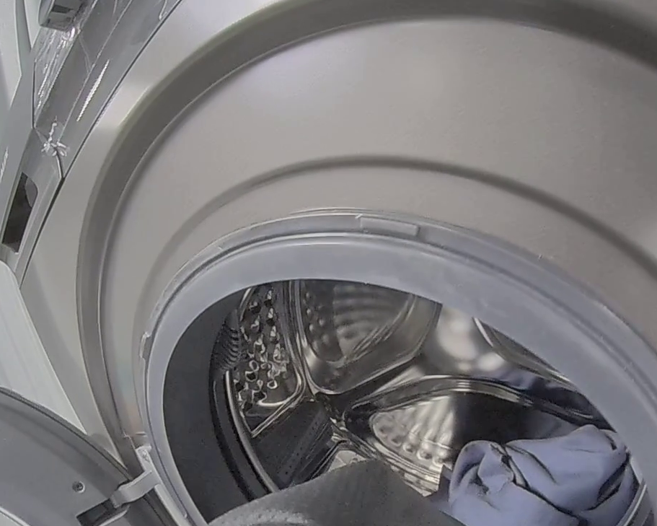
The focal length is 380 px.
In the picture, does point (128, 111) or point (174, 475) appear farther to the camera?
point (174, 475)

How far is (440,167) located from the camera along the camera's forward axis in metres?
0.111

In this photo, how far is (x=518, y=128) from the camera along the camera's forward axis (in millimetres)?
95

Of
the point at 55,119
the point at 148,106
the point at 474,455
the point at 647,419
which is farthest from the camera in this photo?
the point at 474,455

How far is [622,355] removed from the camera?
8.7cm

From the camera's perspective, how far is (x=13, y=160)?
0.761 feet

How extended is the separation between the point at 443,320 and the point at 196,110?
1.125 feet

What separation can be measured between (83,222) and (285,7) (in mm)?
171

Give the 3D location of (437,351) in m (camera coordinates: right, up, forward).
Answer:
(0.129, -0.102, 0.423)

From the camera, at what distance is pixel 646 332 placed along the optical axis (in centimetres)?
8.6

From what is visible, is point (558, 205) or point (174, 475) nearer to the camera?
point (558, 205)

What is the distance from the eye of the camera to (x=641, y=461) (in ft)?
0.281

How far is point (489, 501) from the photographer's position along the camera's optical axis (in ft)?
0.976

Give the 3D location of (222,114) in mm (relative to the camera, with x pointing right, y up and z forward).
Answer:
(-41, 60, 144)

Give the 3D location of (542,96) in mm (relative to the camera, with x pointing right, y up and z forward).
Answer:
(56, 46, 89)

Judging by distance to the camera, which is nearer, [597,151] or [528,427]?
[597,151]

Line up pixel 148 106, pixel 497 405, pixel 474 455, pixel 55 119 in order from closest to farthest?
pixel 148 106, pixel 55 119, pixel 474 455, pixel 497 405

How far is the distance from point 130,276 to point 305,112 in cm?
14.9

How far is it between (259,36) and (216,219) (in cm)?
7.7

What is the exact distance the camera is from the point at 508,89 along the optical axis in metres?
0.094

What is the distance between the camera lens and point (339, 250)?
12.6 centimetres

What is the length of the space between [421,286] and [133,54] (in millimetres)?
156

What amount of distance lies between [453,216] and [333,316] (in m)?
0.404
